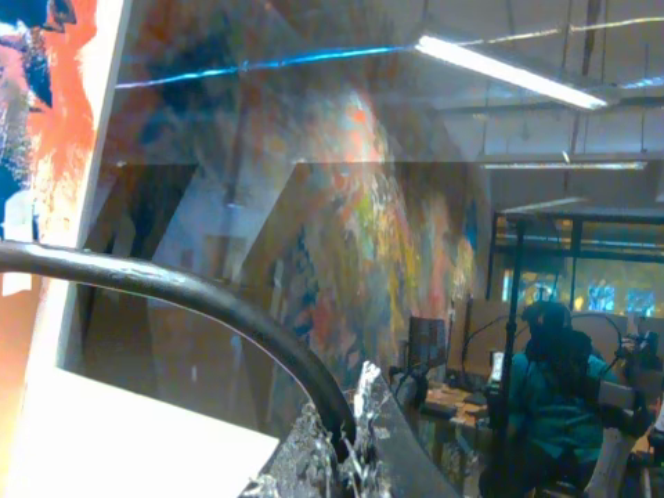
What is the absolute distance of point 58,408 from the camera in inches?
34.15

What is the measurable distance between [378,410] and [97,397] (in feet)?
3.004

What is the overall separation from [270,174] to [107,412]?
0.754 meters

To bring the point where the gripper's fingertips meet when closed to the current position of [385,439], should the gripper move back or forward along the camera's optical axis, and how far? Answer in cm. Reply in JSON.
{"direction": "back", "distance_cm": 3.0}

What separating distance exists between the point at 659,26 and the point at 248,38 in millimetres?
1139

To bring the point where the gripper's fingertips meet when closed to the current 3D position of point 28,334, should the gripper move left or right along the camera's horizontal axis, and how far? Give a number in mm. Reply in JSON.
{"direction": "left", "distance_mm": 602}

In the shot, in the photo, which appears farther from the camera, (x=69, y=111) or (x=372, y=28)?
(x=372, y=28)

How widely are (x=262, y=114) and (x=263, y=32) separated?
22.8 cm

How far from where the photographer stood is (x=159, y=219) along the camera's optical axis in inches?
43.06

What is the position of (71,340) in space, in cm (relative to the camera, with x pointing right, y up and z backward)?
(-57.0, -20.1, -98.3)

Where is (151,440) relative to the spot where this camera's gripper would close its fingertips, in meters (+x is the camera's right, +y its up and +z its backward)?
(-0.308, -0.292, -0.670)

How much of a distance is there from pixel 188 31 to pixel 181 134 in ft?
0.902

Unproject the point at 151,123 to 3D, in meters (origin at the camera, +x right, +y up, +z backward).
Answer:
(-0.433, 0.301, -1.078)

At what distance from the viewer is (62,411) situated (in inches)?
33.90

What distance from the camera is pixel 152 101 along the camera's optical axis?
1082 millimetres

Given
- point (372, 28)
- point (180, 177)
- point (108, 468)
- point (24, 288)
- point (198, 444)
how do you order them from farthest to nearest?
point (372, 28) → point (180, 177) → point (24, 288) → point (108, 468) → point (198, 444)

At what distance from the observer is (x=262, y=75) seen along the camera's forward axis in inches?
51.80

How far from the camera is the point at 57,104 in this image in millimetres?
921

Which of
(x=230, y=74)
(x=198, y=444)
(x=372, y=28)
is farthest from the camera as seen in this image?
(x=372, y=28)

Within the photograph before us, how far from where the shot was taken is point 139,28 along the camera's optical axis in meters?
1.053

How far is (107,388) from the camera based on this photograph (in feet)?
2.727

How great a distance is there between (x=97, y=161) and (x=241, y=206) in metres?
0.382

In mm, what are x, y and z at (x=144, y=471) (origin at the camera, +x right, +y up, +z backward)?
(-316, -375, -758)

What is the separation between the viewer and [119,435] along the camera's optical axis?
31.30 inches

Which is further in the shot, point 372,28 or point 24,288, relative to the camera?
point 372,28

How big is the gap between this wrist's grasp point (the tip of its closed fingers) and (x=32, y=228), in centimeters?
98.9

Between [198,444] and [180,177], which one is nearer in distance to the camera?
[198,444]
